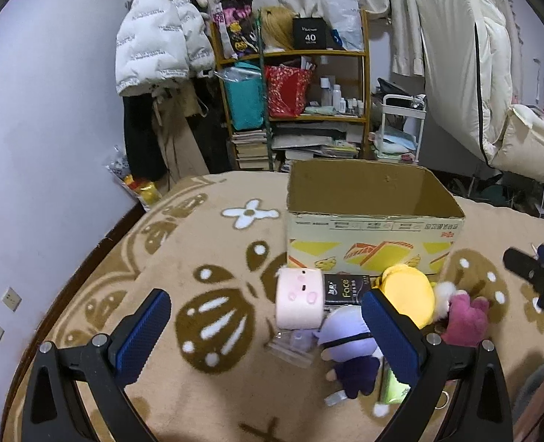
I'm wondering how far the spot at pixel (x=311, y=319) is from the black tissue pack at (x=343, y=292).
It comes to 2.3in.
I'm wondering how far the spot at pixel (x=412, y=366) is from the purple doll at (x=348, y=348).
It comes to 6.5in.
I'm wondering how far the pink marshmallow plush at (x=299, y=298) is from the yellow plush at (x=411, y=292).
It comes to 5.6in.
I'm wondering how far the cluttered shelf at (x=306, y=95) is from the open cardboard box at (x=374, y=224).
It comes to 37.4in.
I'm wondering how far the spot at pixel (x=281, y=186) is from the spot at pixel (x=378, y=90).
It comes to 27.8in.
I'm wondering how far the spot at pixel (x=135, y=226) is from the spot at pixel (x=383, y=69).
It comes to 52.4in.
